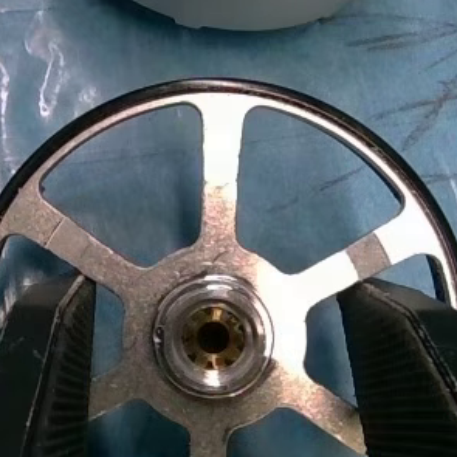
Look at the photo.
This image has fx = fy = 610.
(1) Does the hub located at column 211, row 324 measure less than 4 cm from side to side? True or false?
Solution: true
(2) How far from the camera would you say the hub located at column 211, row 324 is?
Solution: 9.5 cm
